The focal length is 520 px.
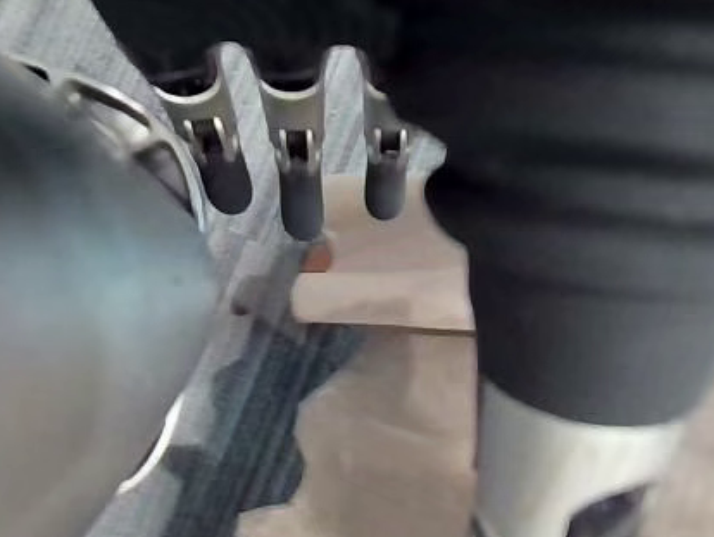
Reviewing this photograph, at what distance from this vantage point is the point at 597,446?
0.205ft

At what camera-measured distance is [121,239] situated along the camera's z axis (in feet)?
0.347

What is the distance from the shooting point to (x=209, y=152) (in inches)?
6.05

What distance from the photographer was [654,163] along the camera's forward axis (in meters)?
0.048

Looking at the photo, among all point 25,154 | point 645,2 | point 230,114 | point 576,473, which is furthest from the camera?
point 230,114

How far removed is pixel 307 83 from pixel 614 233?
0.330 feet

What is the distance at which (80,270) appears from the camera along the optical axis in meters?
0.090

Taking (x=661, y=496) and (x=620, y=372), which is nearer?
(x=620, y=372)

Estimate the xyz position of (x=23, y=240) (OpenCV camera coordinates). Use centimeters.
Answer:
(-5.2, -0.4, 8.1)

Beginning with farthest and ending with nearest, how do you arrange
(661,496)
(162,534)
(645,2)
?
(162,534)
(661,496)
(645,2)

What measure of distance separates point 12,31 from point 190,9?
592 mm

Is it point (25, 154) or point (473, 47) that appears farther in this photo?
point (25, 154)

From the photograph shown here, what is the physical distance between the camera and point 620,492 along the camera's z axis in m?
0.066

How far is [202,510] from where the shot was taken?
0.600 metres

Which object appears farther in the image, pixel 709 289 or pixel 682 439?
pixel 682 439

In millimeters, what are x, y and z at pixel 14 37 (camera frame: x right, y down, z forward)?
(-341, -229, 534)

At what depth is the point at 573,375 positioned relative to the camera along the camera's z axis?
60mm

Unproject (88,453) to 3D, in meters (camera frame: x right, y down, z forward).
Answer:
(-0.065, 0.044, 0.122)

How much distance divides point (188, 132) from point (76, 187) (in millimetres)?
51

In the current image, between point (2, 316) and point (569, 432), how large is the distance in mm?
100

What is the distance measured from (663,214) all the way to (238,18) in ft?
0.197

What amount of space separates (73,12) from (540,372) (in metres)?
0.650

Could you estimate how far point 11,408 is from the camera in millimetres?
98
